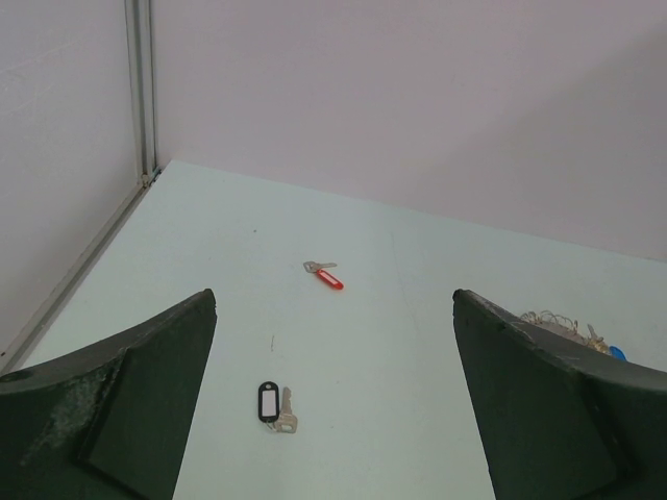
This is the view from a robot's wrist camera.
The camera sees the red-tagged key at (326,275) at a depth of 60.5 centimeters.
The camera sees the black-tagged key at (275,404) at a depth of 43.2 centimeters.
In this image, the depth of the spot at (478,285) is roughly 68.0 centimeters.
In the depth comparison of the spot at (335,411) and the spot at (466,190), the closer one is the spot at (335,411).
Of the spot at (265,171) and the spot at (171,317), the one with the larger depth is the spot at (265,171).
Taking depth into account, the red-tagged key at (326,275) and the black-tagged key at (275,404) are 22.1 centimeters apart.
